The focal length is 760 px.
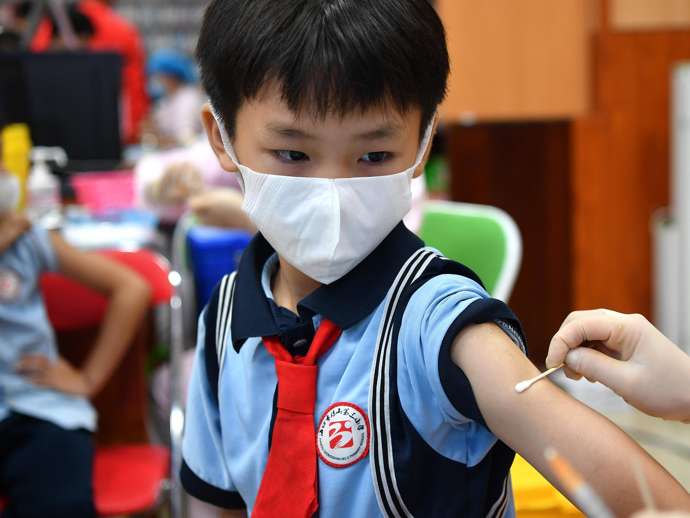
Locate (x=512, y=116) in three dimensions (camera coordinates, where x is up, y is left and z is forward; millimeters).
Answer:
(567, -668, 3031)

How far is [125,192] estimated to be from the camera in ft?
8.08

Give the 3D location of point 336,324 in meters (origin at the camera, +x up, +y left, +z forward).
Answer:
(-0.06, 0.01, 0.71)

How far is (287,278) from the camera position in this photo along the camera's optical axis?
0.83 meters

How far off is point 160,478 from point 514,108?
2.13 m

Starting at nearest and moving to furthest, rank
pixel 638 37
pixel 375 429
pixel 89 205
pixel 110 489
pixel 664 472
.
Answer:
pixel 664 472
pixel 375 429
pixel 110 489
pixel 89 205
pixel 638 37

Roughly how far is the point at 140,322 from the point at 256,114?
1039mm

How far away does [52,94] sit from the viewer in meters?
2.64

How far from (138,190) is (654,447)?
1619 millimetres

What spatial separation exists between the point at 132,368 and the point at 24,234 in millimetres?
366

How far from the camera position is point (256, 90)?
0.70 m

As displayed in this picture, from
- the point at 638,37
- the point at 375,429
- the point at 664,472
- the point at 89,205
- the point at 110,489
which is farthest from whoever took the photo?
the point at 638,37

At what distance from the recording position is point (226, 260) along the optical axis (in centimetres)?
170

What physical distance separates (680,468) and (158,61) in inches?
162

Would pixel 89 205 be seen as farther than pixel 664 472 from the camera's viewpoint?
Yes

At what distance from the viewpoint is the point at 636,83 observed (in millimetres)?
2977

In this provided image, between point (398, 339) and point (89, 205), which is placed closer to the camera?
point (398, 339)

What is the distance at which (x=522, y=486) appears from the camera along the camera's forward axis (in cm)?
95

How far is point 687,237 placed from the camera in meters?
2.76

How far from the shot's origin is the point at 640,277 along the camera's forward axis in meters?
3.06

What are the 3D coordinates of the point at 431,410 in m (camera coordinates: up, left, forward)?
(-0.13, -0.07, 0.65)

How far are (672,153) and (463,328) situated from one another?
2580 mm

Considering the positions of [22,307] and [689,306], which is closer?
[22,307]
